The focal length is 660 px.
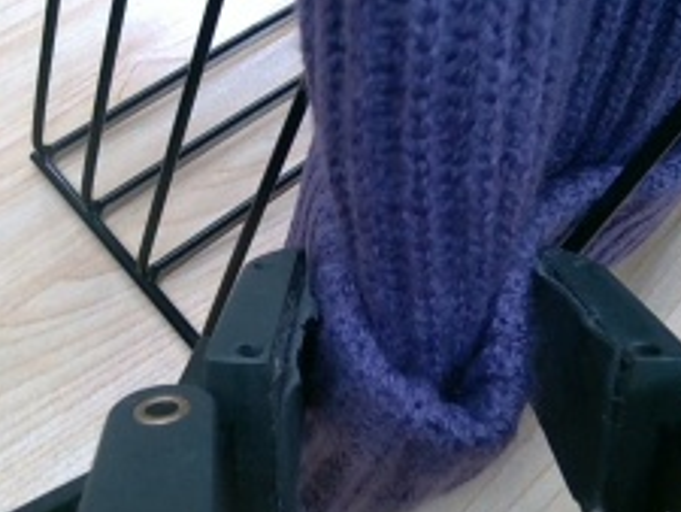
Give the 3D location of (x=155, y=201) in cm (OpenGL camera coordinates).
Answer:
(-5.3, 1.5, -18.8)

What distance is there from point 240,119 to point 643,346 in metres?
0.190

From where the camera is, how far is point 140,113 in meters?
0.239

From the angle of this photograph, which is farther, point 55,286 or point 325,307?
point 55,286

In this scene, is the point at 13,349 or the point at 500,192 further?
the point at 13,349

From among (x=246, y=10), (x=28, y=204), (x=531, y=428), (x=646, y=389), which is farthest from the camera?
(x=246, y=10)

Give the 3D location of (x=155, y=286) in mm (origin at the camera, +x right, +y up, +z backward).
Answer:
(-57, -9, -204)

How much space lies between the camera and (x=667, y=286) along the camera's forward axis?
214 mm

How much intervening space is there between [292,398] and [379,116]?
1.33 inches

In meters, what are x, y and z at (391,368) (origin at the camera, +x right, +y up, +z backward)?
(0.006, -0.014, -0.083)

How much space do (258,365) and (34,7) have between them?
250 mm

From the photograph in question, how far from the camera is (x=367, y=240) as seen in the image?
0.261 ft

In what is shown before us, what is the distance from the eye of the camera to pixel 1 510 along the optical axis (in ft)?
0.568

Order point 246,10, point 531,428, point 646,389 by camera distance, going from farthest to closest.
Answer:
1. point 246,10
2. point 531,428
3. point 646,389

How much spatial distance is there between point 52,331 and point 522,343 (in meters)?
0.157

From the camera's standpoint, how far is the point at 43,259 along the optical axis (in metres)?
0.209

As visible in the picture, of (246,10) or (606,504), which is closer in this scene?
(606,504)

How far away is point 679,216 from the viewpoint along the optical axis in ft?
0.745

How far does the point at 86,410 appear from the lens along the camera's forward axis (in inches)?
7.35

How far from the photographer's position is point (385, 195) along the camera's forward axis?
7.7 centimetres

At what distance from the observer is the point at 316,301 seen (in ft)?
0.288

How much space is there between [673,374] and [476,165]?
1.22 inches

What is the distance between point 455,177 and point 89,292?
15.9 cm
